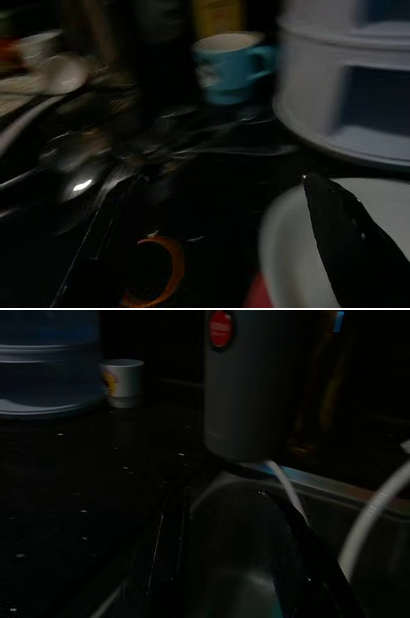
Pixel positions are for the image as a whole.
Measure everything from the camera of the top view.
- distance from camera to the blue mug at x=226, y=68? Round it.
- 35 cm.
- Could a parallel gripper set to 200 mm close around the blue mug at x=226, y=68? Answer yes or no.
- Yes.
